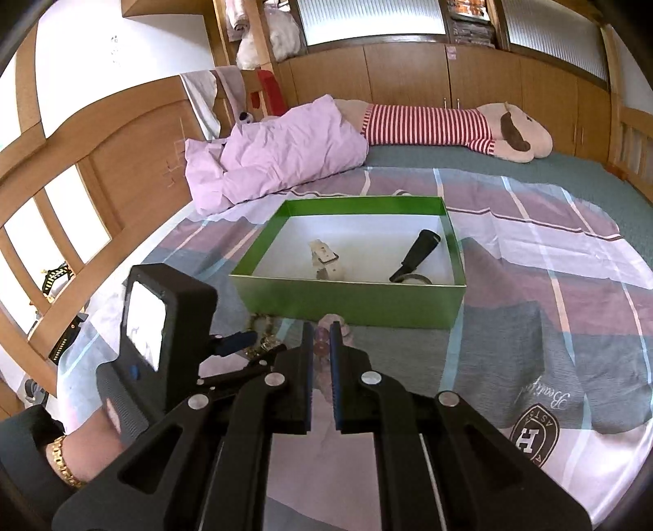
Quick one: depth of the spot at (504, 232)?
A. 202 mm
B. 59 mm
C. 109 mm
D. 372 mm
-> D
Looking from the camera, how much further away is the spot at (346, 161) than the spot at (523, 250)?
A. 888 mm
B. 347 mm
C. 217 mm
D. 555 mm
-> B
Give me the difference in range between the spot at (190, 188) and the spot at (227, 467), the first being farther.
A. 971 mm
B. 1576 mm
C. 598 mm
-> C
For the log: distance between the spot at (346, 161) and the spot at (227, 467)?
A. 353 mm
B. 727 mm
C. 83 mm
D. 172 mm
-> B
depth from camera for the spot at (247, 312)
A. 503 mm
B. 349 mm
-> B
